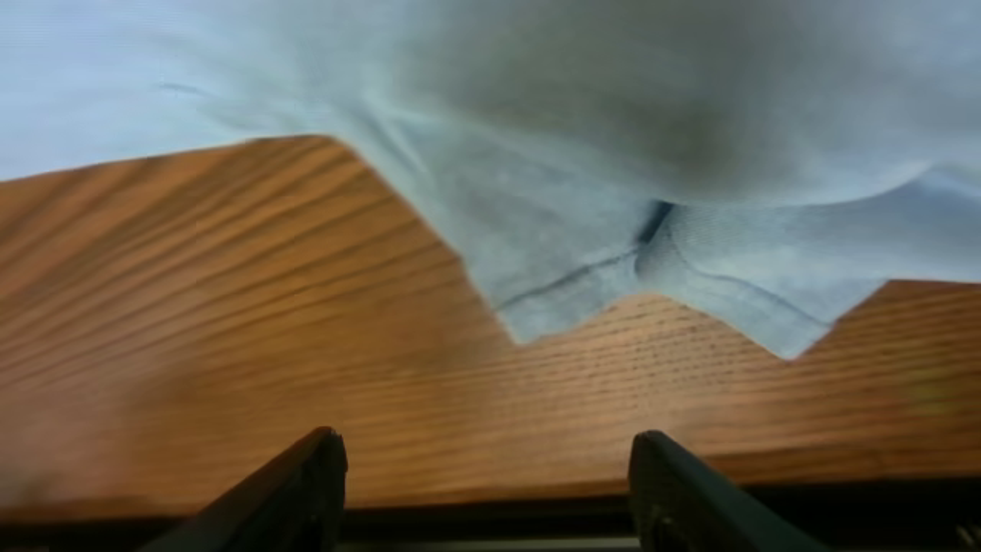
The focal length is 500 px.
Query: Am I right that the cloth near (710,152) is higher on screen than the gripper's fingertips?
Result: yes
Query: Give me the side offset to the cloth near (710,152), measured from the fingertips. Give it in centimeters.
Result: 6cm to the right
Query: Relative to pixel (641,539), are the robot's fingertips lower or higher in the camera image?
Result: higher
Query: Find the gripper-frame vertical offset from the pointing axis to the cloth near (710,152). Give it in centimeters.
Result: 5cm up
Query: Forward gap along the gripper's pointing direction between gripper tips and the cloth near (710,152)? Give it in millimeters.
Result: approx. 57mm
